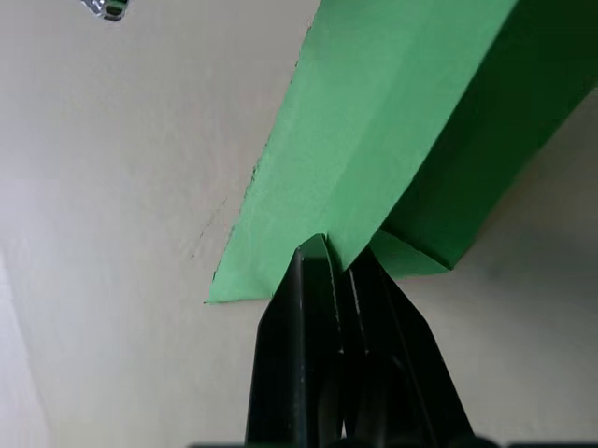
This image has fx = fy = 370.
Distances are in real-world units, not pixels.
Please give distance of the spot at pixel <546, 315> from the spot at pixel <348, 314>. Approx. 6.0cm
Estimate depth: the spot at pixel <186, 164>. Approx. 17.2cm
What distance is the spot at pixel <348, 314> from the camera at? Approx. 6.7cm
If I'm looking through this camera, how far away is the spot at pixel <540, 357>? Approx. 9.1cm
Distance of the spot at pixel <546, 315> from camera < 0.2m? Yes
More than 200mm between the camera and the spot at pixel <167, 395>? No
